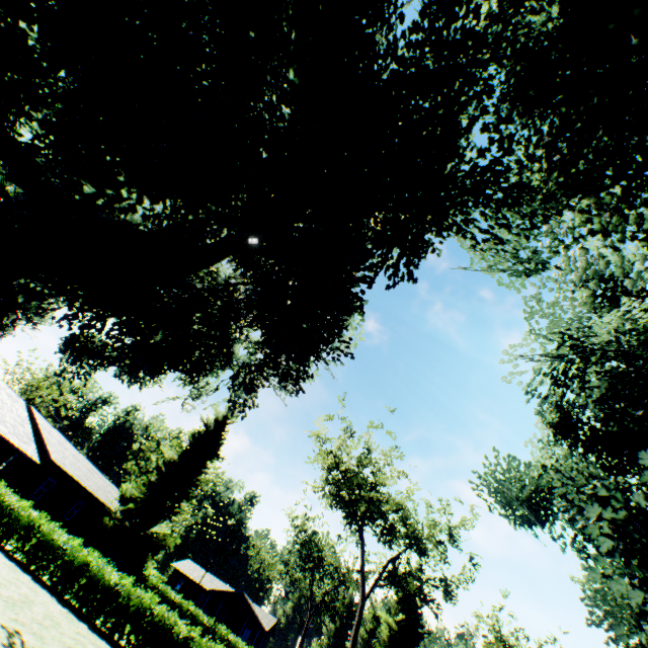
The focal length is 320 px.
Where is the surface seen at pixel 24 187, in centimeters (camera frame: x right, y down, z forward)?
(-1185, -539, 1283)

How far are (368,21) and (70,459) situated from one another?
38.4m

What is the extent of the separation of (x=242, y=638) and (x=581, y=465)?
2652 inches

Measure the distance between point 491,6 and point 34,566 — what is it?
33826 mm

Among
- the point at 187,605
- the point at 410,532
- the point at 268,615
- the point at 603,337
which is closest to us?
the point at 603,337

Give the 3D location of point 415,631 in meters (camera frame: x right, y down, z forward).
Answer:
(9.53, 31.95, 33.69)

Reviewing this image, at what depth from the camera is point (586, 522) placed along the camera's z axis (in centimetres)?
1198

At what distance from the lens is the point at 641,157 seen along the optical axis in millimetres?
9680

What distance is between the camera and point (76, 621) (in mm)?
14000

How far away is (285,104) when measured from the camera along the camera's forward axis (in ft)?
36.5

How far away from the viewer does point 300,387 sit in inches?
661

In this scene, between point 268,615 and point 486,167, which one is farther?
point 268,615

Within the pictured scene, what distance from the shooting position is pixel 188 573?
60.5m

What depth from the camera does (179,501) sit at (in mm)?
35812

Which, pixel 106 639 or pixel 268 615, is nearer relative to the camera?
pixel 106 639

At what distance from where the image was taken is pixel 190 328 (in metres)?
21.0

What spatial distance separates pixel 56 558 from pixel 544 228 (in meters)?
29.5

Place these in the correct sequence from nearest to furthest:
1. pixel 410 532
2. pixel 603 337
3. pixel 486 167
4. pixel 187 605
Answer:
pixel 486 167 < pixel 603 337 < pixel 410 532 < pixel 187 605

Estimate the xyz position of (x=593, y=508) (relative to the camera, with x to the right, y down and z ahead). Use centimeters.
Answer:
(921, 631, 1106)

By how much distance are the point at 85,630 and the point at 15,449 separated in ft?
33.3

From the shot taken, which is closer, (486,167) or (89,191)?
(486,167)

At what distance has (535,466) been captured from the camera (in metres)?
15.9

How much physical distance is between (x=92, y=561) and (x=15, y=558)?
13.1 feet
